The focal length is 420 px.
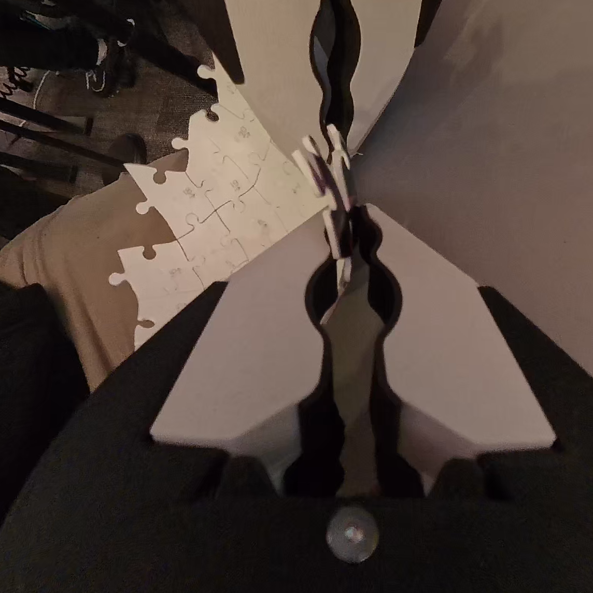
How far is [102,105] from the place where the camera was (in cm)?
175.4

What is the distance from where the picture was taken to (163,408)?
74 mm

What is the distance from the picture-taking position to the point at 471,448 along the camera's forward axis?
0.207 ft

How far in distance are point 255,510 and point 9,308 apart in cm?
29.9

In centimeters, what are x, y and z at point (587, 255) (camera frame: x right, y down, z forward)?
(9.4, -1.3, 12.1)

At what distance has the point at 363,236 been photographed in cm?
12.1

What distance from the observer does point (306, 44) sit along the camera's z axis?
116 mm

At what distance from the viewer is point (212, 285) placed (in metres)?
0.10

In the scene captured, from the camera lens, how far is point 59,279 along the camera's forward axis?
338 mm

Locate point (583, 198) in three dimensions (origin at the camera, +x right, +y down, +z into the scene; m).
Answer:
(0.095, -0.032, 0.122)

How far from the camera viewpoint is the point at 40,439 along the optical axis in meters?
0.29

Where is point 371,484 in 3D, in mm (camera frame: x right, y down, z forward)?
(31, 70, 166)

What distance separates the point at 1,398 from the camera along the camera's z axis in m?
0.28
